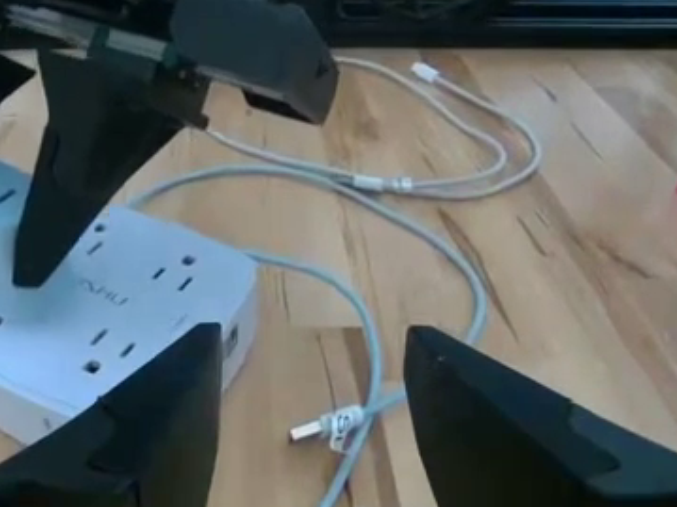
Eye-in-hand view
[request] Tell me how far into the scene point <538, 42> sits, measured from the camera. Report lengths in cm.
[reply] 57.1
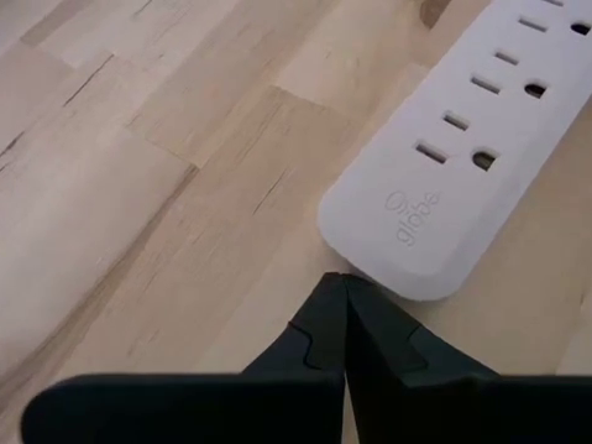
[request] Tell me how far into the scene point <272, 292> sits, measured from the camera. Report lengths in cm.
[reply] 12.2
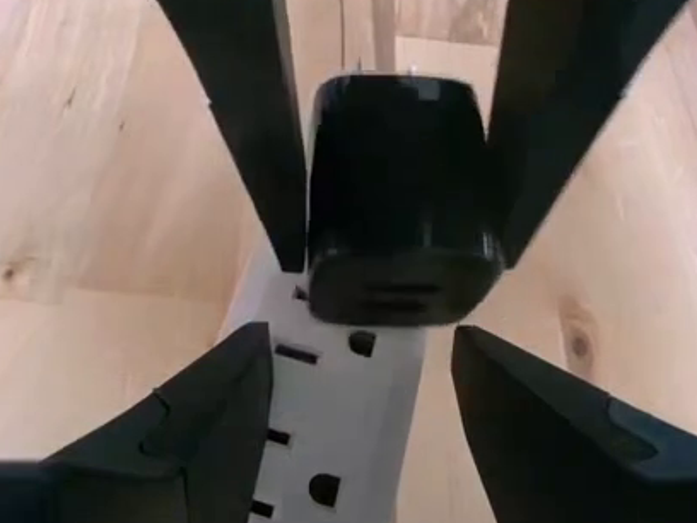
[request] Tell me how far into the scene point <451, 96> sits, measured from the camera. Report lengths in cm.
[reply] 10.1
